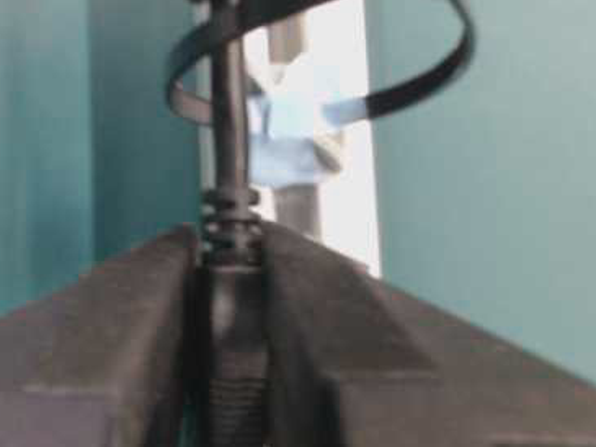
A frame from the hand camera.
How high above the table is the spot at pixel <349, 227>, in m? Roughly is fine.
0.03 m
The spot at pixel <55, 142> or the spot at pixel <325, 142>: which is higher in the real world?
The spot at pixel <325, 142>
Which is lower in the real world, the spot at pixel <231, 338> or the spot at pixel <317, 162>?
The spot at pixel <317, 162>
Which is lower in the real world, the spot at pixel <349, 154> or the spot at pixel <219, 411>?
The spot at pixel <349, 154>
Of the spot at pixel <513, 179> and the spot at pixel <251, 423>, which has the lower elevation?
The spot at pixel <513, 179>
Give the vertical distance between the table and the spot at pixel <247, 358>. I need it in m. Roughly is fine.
0.09 m
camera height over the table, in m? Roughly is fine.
0.21 m
